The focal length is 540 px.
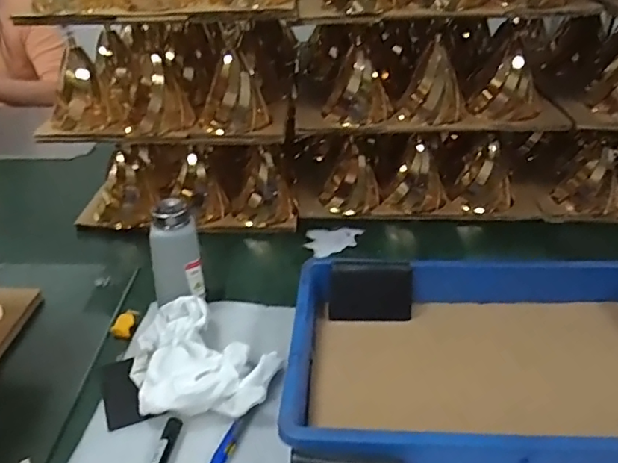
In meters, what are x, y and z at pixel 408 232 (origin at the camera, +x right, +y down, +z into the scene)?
(0.141, 0.002, 0.761)

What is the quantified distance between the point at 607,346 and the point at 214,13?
1.713 feet

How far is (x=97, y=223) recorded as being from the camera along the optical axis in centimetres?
76.4

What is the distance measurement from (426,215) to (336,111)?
7.90 inches

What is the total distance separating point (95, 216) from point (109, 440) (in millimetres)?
379

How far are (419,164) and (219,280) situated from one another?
1.091 ft

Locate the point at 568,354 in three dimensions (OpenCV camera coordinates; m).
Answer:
(0.242, 0.114, 0.502)

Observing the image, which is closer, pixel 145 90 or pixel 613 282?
pixel 613 282

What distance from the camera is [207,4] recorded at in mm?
605

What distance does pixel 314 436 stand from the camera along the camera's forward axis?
0.397 m

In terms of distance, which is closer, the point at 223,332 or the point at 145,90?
the point at 223,332

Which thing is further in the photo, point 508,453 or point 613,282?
point 613,282

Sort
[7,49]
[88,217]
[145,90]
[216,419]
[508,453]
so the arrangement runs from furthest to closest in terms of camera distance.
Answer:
[7,49] > [88,217] > [145,90] > [216,419] > [508,453]

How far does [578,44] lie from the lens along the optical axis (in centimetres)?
86.9

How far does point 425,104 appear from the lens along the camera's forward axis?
0.704 metres

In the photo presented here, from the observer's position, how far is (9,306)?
59.2cm

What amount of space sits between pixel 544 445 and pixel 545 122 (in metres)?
0.451

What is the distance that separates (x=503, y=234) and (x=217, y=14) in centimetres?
48.8

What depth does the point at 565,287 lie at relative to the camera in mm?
565

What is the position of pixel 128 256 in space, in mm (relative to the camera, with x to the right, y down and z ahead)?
(-256, 35, 761)

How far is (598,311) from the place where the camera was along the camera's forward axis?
546mm

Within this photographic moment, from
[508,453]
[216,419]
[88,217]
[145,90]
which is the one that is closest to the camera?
[508,453]

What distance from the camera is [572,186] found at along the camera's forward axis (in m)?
0.820
